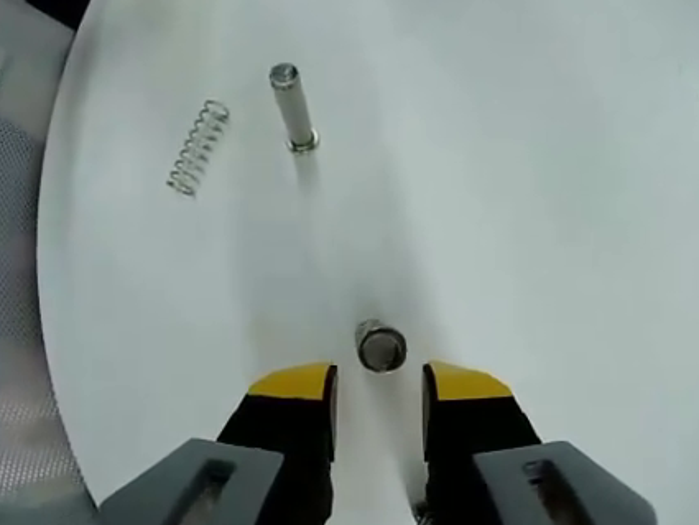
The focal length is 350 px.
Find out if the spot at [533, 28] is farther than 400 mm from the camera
no

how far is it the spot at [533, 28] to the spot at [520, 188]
The distance separating the spot at [533, 28] and the spot at [520, 188] is roughly 135 mm.

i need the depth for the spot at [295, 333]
The range from the camera to the spot at [295, 333] is 159 mm.

